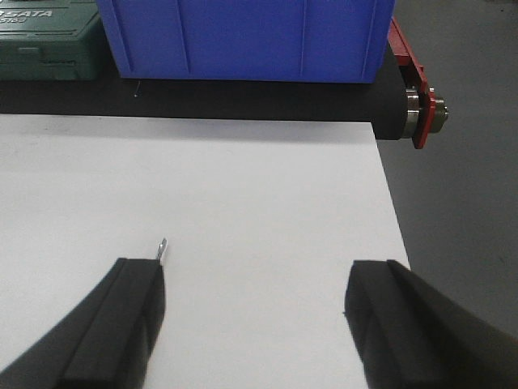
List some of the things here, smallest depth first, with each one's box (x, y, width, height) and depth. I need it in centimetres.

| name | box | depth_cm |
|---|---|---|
| thin metal rod | [156, 237, 12, 27] | 47.0 |
| blue plastic bin | [97, 0, 297, 83] | 63.2 |
| green plastic toolbox | [0, 0, 110, 80] | 66.8 |

